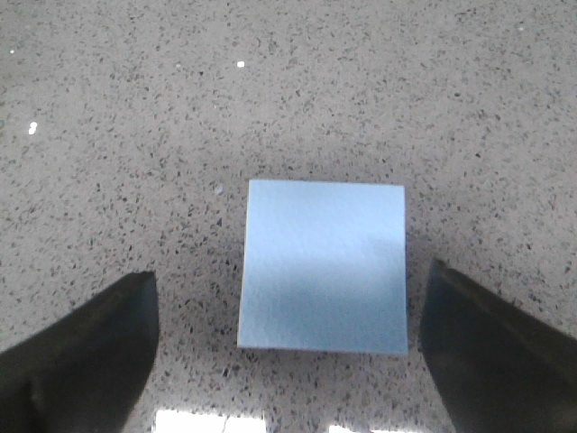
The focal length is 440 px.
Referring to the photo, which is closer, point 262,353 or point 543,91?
point 262,353

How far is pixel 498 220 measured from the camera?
22.6 cm

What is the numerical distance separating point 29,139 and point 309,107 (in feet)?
0.50

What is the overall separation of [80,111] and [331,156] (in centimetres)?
14.0

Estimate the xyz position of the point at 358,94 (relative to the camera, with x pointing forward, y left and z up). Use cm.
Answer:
(24.7, -3.9, 5.7)

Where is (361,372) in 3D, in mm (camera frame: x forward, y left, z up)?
(208, -34, -82)

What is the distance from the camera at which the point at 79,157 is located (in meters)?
0.24

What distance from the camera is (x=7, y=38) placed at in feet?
0.85

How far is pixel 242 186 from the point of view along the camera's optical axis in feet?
0.76

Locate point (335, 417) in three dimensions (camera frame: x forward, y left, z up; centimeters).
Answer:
(20.2, -2.1, -10.0)

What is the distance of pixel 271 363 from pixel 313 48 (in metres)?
0.17

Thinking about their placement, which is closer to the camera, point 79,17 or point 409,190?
point 409,190

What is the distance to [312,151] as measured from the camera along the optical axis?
0.24 m

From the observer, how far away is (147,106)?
246mm

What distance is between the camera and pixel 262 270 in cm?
16.1

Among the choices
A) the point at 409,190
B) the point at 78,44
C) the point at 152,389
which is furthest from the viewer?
the point at 78,44

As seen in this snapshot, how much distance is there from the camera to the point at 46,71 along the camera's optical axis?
25.3 centimetres

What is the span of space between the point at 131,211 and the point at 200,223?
37 mm

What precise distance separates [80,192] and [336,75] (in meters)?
0.15

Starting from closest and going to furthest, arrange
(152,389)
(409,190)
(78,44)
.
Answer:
(152,389) → (409,190) → (78,44)

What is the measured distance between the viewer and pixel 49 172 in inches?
9.29

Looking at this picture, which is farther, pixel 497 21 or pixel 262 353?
pixel 497 21

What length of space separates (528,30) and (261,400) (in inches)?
9.77
